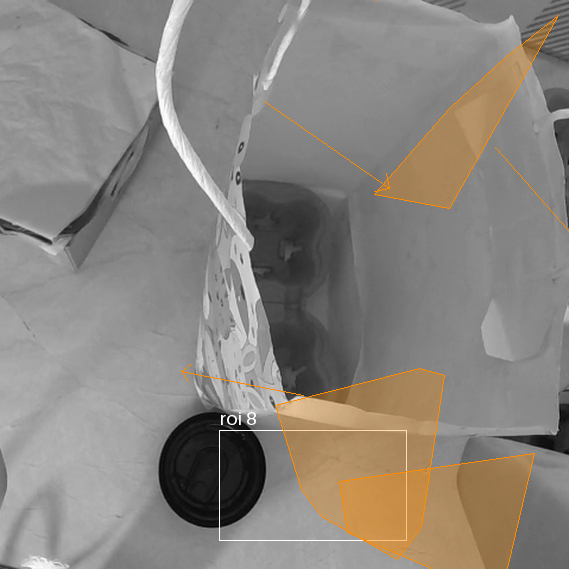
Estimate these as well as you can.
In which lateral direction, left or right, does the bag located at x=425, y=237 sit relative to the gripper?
right

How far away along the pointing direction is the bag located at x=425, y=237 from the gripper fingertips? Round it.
approximately 23 centimetres

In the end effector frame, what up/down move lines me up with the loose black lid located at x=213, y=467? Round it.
24 centimetres down

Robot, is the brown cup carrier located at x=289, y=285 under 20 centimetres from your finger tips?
no

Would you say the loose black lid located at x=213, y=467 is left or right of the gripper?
left

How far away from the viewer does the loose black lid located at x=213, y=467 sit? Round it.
approximately 39 centimetres

